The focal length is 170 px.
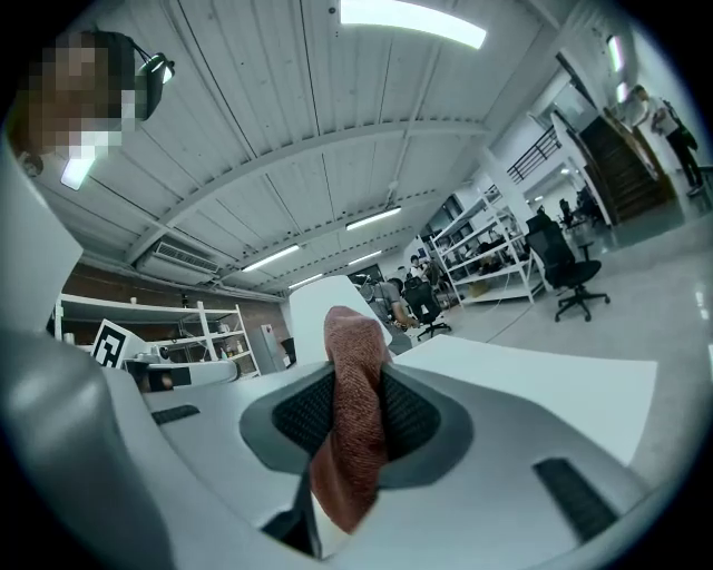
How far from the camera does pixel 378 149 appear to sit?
2.002m

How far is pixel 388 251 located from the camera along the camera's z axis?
16.698ft

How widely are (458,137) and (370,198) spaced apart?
1.963m

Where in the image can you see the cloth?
(349, 445)

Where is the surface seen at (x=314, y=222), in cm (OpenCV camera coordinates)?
(-87.1, -119.0, 318.8)

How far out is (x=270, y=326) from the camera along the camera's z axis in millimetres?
4333

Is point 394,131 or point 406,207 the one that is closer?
point 394,131

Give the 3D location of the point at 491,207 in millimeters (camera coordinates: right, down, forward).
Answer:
(2066, -1150, 2078)

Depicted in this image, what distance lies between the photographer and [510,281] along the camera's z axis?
2.790 m

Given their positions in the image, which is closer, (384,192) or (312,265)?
(384,192)

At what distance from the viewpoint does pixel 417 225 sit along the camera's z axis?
4.806 m

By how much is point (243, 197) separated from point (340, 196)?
1.555 metres

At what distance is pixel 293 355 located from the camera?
4046mm

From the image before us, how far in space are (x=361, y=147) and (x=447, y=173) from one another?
2.263 meters

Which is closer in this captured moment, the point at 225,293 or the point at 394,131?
the point at 394,131

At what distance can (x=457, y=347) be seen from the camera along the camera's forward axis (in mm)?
569

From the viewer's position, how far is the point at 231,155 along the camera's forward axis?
1.256 metres

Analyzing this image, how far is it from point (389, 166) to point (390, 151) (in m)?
0.313
